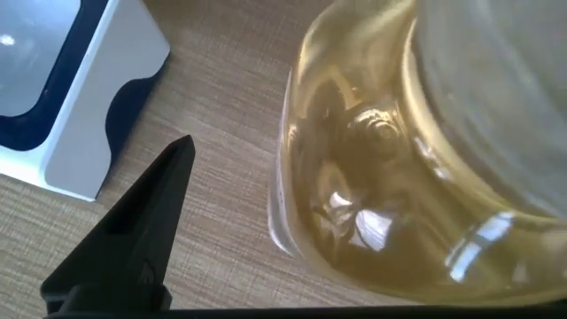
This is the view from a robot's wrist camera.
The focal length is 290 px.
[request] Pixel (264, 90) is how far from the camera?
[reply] 20.7 centimetres
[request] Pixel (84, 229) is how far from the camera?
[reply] 17.2 centimetres
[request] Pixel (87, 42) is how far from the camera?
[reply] 13.5 centimetres
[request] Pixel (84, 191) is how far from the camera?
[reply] 16.2 centimetres
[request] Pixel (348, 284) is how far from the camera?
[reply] 17.6 centimetres
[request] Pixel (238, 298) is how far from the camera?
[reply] 17.5 centimetres
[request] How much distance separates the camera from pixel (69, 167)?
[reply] 14.3 centimetres
